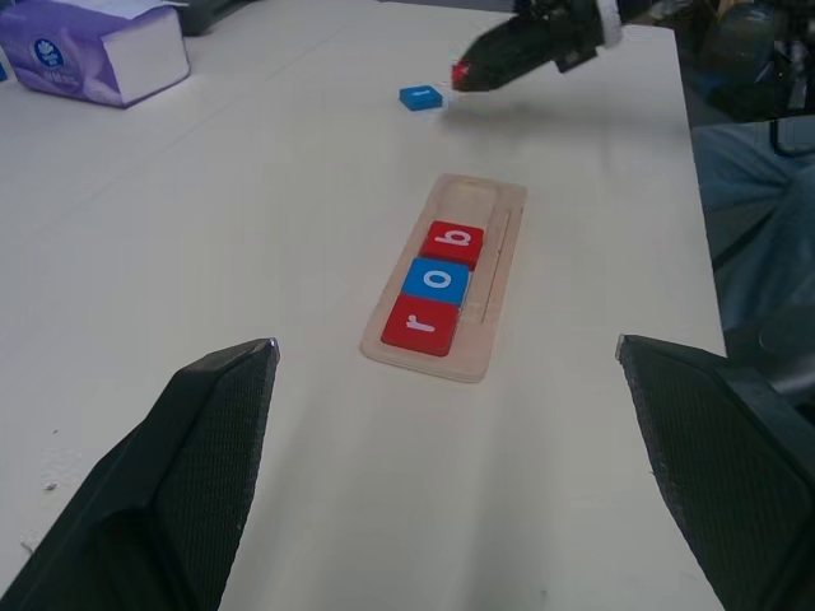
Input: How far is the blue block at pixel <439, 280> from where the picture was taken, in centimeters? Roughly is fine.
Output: 23 centimeters
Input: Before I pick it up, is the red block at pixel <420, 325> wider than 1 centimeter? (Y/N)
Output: Y
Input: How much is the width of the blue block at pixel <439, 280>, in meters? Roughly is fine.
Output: 0.03 meters
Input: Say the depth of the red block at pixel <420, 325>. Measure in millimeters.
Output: 212 millimeters
